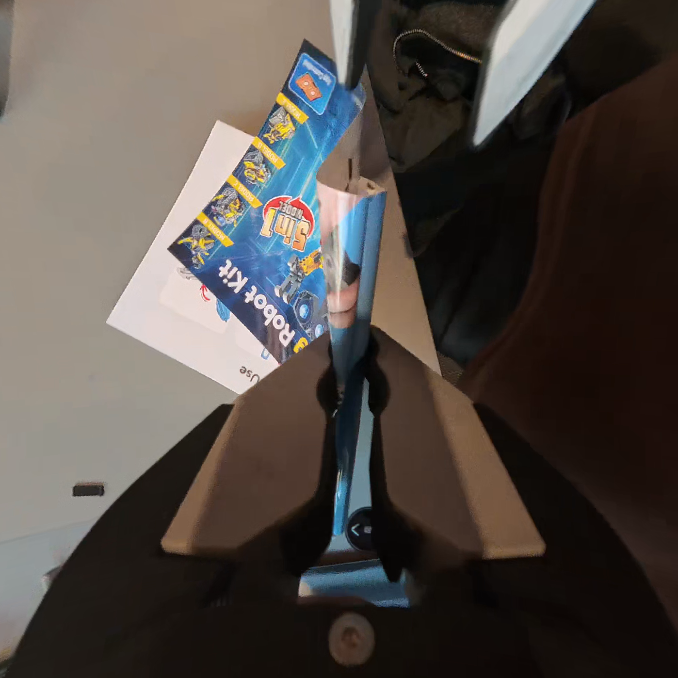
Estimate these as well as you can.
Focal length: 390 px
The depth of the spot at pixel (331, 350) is 115 mm.
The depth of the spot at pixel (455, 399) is 95 mm.
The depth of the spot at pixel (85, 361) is 222 mm.
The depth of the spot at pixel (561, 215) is 207 mm.
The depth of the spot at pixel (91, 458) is 216 mm.
